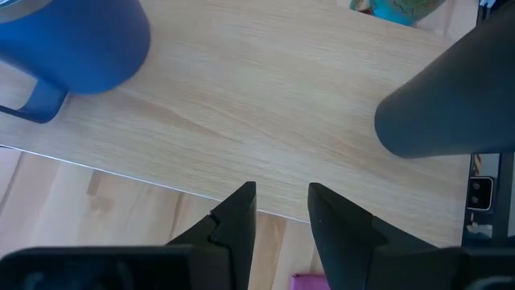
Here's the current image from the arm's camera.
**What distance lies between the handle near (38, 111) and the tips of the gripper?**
The handle near (38, 111) is 19.7 centimetres away.

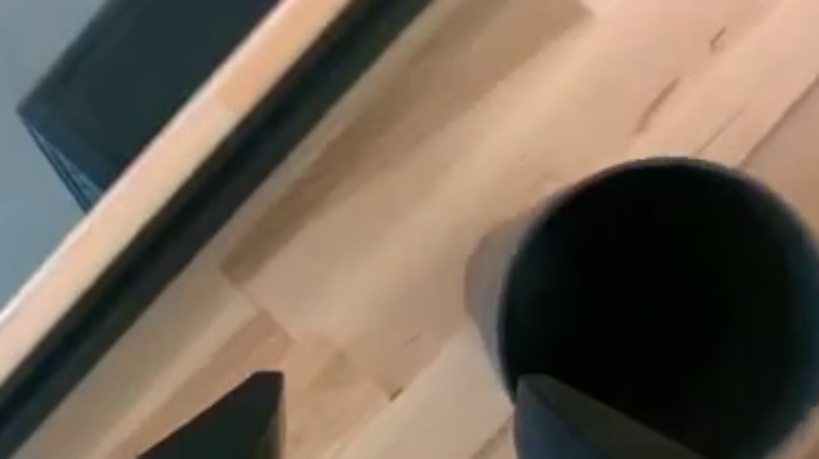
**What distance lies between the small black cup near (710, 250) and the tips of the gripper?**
The small black cup near (710, 250) is 16.3 centimetres away.

